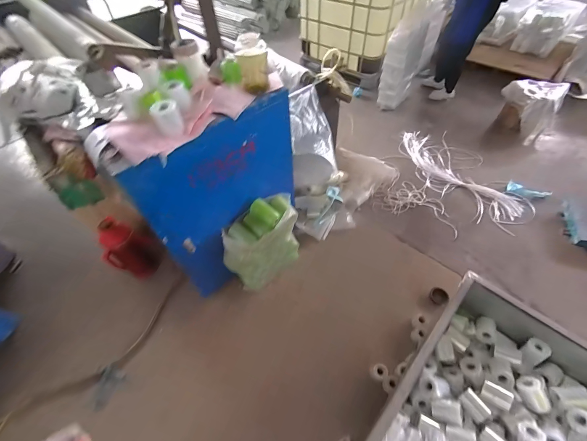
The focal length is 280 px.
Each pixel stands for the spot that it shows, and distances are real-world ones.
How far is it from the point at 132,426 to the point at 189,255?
29.07 inches

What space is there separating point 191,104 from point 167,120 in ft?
0.49

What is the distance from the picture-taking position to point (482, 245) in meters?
1.52

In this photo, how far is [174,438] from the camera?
1.22m

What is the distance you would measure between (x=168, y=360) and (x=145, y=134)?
3.423ft

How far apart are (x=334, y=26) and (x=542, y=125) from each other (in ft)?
5.78

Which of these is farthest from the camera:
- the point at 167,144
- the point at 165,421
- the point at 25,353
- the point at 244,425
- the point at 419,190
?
the point at 419,190

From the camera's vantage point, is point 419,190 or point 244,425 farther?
point 419,190

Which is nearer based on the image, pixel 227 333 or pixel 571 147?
pixel 227 333

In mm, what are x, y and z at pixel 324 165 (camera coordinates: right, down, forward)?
(167, -294, 1465)

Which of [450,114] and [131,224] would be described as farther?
[450,114]

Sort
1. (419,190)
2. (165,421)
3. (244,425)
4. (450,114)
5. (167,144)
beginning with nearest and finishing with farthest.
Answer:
(167,144) → (165,421) → (244,425) → (419,190) → (450,114)

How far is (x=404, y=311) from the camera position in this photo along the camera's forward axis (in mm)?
1547

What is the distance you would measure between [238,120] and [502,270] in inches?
56.63

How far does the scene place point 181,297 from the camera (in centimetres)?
135.7

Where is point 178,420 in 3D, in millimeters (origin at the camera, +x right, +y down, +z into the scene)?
(-520, 907, 1250)

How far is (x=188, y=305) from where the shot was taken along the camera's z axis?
1.37 meters

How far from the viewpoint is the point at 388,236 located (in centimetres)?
160.4

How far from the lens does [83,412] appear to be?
1089 mm

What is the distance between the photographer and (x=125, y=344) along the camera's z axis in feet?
3.99

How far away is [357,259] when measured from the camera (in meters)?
1.66

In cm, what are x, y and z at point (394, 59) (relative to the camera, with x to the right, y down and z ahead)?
(76.6, -122.0, 209.6)

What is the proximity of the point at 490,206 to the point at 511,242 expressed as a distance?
0.845ft
